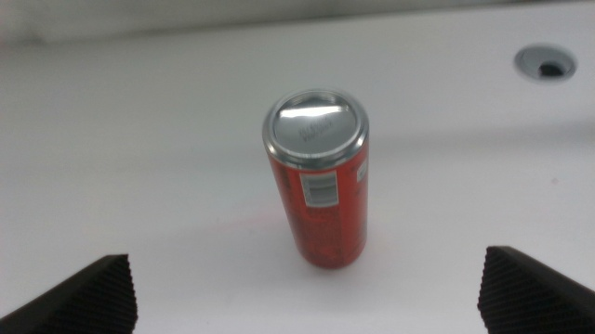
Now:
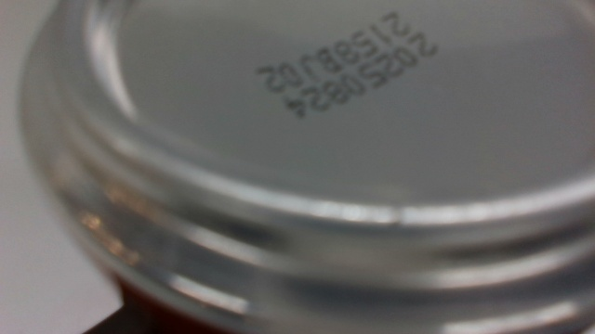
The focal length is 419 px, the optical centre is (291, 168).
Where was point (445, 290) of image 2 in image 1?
on the gripper
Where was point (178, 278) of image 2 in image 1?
on the gripper
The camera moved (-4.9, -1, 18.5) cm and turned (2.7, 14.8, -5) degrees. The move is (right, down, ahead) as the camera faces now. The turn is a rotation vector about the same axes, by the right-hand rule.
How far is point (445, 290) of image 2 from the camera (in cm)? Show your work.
In image 1: it moves with the camera, so can't triangulate
Depth by eye ≈ 9.9 cm
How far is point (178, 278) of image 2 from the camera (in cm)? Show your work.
In image 1: it moves with the camera, so can't triangulate
Depth by eye ≈ 9.8 cm
